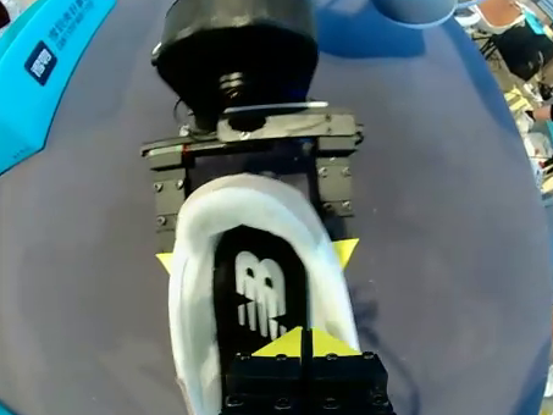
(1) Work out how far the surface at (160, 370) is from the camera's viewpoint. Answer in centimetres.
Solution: around 17.1 cm
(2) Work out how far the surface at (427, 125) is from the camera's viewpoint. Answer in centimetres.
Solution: around 22.2 cm
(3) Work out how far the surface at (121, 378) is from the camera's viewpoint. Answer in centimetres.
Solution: around 16.7 cm
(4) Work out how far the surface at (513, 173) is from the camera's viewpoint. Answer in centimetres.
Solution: around 20.7 cm
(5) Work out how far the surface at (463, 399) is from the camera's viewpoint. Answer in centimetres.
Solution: around 14.8 cm
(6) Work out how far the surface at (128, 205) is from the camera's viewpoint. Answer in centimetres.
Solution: around 20.8 cm
